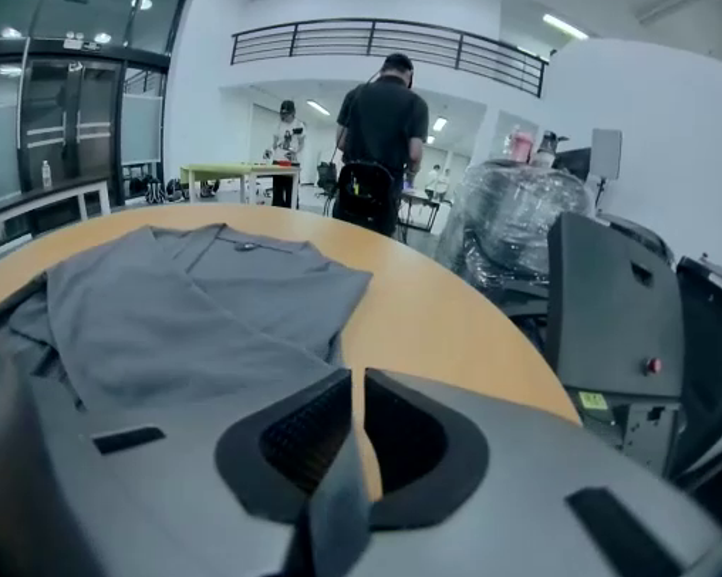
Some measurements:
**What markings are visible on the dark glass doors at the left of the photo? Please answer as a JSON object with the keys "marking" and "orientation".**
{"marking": "pale stripes", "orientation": "horizontal"}

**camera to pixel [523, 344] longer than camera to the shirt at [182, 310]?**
Yes

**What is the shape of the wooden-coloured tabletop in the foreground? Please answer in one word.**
Round

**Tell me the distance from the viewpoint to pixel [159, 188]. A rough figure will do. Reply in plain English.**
The camera is 275 cm from pixel [159, 188].

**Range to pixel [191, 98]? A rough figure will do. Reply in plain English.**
It's 248 cm away.

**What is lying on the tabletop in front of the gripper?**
A grey garment is lying on the tabletop in front of the gripper.

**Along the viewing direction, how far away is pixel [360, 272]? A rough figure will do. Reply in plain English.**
The depth is 30 cm.

